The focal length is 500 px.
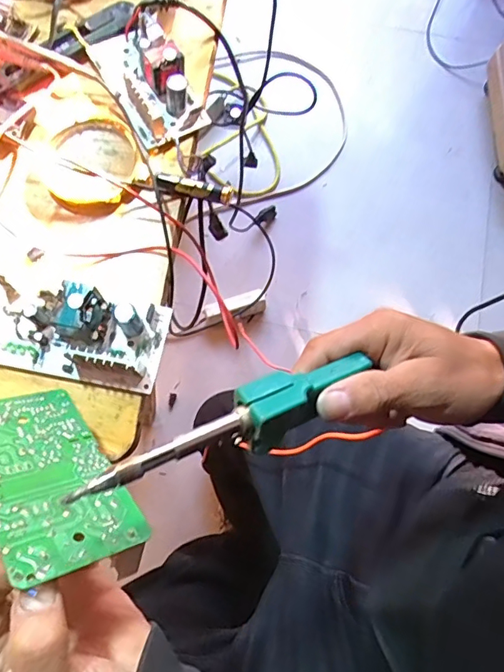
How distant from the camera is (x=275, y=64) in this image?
116.6 centimetres

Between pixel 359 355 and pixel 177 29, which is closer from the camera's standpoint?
pixel 359 355

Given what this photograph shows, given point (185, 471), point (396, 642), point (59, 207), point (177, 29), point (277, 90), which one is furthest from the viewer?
point (277, 90)

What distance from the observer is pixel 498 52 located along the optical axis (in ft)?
3.505

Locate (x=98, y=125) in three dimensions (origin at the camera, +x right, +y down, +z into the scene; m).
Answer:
(-0.140, -0.192, 0.445)

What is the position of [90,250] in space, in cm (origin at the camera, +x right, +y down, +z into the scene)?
(-13.8, -7.4, 42.2)

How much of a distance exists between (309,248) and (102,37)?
693 mm

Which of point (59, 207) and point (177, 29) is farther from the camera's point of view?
point (177, 29)

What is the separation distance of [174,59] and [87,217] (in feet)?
0.521

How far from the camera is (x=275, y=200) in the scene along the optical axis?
103.2 centimetres

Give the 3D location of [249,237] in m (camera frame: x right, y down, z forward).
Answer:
(-0.005, -0.207, 1.036)

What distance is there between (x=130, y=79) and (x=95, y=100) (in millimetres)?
55

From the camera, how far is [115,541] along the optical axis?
0.259m

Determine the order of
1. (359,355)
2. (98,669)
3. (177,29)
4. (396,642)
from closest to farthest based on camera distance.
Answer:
(98,669) → (359,355) → (396,642) → (177,29)

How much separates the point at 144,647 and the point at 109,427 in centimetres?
15.4

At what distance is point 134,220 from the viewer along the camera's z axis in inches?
16.95

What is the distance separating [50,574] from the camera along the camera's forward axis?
0.234 m

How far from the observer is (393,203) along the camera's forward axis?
3.689ft

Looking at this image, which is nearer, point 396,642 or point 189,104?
point 396,642

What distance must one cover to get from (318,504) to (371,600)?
5.08 inches

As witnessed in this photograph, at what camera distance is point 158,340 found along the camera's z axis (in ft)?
1.295

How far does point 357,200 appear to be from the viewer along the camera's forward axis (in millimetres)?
1098

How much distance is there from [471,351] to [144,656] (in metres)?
0.257
